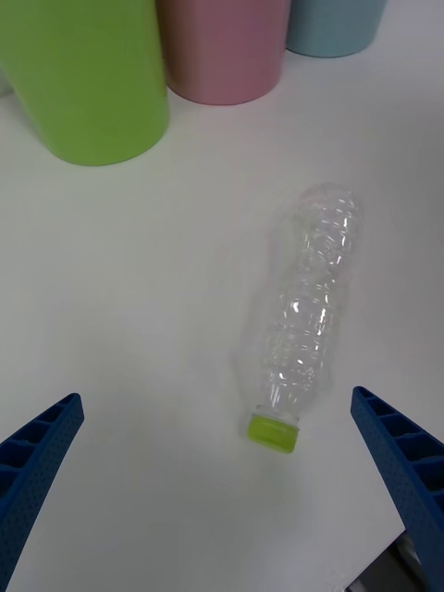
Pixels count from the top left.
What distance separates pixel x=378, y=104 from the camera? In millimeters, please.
It's roughly 428 millimeters from the lens.
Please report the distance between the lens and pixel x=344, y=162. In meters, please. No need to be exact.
Maybe 0.39 meters.
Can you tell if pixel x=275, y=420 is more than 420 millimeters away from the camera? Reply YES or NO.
NO
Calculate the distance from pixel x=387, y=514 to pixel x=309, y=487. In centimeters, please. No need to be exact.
It comes to 5 centimeters.
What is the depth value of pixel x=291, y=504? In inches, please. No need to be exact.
9 inches, roughly.
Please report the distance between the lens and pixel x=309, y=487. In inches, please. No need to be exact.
About 9 inches.
